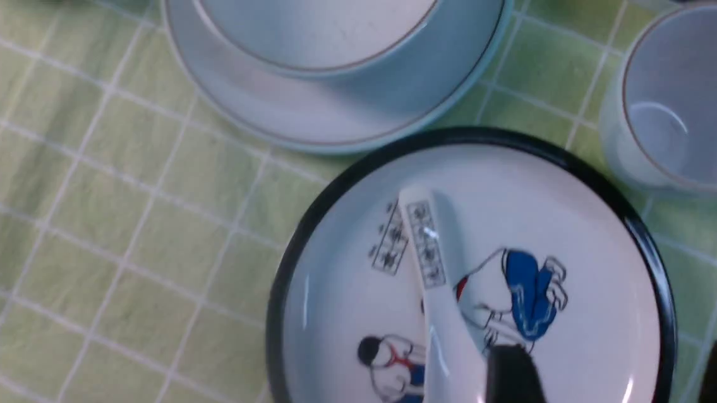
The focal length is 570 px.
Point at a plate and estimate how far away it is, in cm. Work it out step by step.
Position in the image: (557, 272)
Opposite edges: (272, 291), (669, 291)
Size in pixels = 669 - 272 = 397 px
Physical size ≈ 18.5 cm
Depth = focal length * physical size / size in pixels = 570 * 18.5 / 397 = 26.6 cm
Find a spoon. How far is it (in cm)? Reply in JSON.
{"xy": [456, 365], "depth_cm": 27.1}
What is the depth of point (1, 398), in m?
0.299
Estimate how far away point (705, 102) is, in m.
0.278
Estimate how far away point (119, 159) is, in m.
0.305
